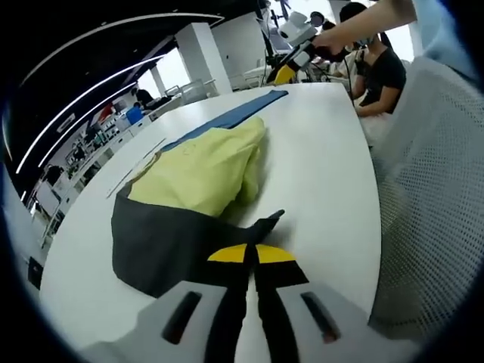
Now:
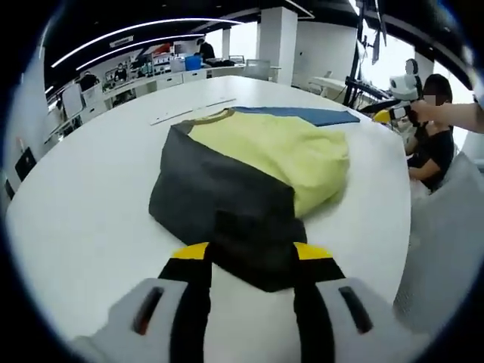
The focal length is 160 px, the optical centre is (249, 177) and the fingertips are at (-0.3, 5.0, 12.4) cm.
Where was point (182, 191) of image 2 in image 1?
[128, 249]
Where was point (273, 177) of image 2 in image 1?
[174, 208]
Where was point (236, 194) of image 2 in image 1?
[151, 237]
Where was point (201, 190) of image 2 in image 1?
[136, 243]
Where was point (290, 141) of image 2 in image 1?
[199, 160]
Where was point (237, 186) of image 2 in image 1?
[152, 229]
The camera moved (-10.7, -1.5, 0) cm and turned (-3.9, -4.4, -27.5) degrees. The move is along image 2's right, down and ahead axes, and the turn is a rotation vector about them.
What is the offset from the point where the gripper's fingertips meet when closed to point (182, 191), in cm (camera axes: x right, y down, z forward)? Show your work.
Same point in image 1: (128, 249)
Lens distortion: too large to triangulate
Depth by eye ~ 17.2 cm
Right of the camera ~ -7.7 cm
Down from the camera ~ 1.6 cm
From the fingertips = (right, down, depth) - fingertips = (-7.7, 1.6, 17.2) - (-0.3, 5.0, 12.4) = (-7.4, -3.4, 4.8) cm
If I closed now, would that point be between the fingertips? no
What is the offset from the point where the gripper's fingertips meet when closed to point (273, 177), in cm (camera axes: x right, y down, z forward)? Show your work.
Same point in image 1: (174, 208)
Lens distortion: too large to triangulate
Depth by eye ~ 18.0 cm
Right of the camera = (x - centre x) * depth / focal length = (273 - 249) * 18.0 / 160 = 2.7 cm
Down from the camera = (y - centre y) * depth / focal length = (177 - 177) * 18.0 / 160 = 0.0 cm
From the fingertips = (right, down, depth) - fingertips = (2.7, 0.0, 18.0) - (-0.3, 5.0, 12.4) = (3.0, -5.0, 5.6) cm
If I closed now, would that point be between the fingertips? no
